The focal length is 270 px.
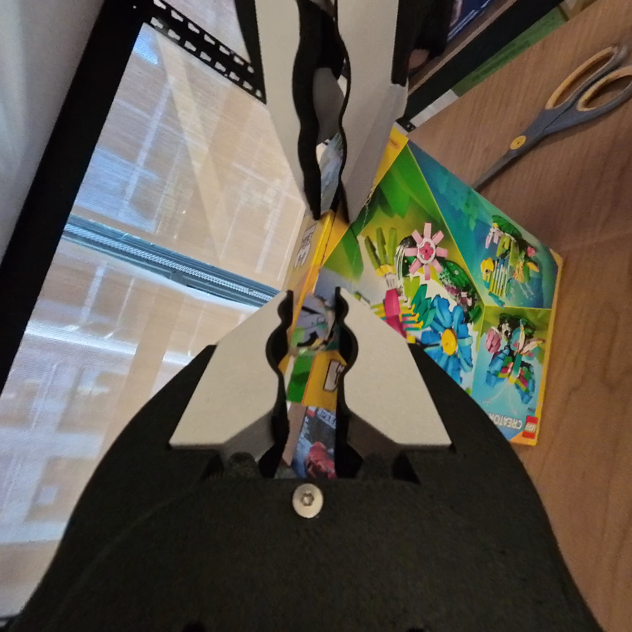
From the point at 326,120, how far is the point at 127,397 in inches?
24.54

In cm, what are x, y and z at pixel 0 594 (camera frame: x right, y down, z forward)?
(-58.1, 51.3, 48.8)

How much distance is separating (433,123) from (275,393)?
0.663m

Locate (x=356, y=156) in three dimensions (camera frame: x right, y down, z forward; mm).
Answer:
(20, -78, 130)

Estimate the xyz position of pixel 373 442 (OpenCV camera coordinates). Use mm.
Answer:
(15, 32, 67)

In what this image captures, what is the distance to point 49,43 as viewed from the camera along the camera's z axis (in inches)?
14.91

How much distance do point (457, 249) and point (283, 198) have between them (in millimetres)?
542

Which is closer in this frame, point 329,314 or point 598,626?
point 598,626

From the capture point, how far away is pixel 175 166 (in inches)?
21.59

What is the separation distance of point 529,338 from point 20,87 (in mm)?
685

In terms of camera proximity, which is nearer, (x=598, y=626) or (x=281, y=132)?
(x=598, y=626)

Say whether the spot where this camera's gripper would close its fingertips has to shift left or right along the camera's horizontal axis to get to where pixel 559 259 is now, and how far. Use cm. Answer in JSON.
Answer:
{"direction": "right", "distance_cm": 24.8}

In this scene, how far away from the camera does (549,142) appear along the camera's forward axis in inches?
12.80

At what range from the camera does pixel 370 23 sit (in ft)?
0.337

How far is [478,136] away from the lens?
42.4cm

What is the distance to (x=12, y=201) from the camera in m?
0.413

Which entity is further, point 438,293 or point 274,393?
point 438,293

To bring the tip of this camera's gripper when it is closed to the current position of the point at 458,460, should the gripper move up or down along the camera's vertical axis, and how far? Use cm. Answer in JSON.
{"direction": "down", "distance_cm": 4.7}

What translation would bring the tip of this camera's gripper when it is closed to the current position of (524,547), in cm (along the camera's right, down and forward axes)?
(3.8, 5.6, -10.5)

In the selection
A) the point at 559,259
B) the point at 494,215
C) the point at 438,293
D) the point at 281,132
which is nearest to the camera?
the point at 281,132

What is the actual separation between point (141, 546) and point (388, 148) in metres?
0.213

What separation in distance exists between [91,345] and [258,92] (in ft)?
2.112

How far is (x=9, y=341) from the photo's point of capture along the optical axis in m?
0.454

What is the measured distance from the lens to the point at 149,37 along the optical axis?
507 mm

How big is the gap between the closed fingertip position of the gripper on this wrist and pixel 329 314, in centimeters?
1.6

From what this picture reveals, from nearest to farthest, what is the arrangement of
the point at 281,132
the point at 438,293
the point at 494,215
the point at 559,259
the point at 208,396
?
the point at 208,396 < the point at 281,132 < the point at 438,293 < the point at 494,215 < the point at 559,259

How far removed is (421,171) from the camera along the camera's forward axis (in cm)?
18.8
